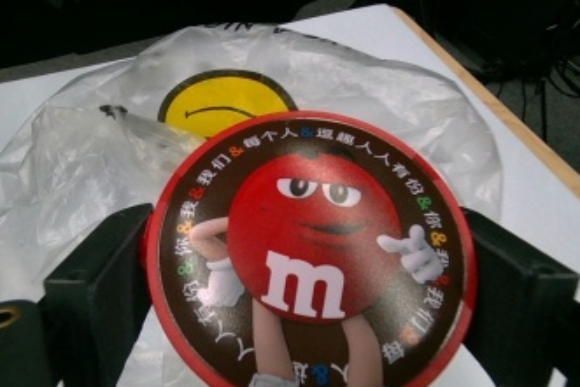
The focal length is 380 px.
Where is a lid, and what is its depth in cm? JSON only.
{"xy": [312, 268], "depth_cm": 7.6}
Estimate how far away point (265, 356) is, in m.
0.07
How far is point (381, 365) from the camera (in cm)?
7.0
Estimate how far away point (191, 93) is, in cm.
29.3
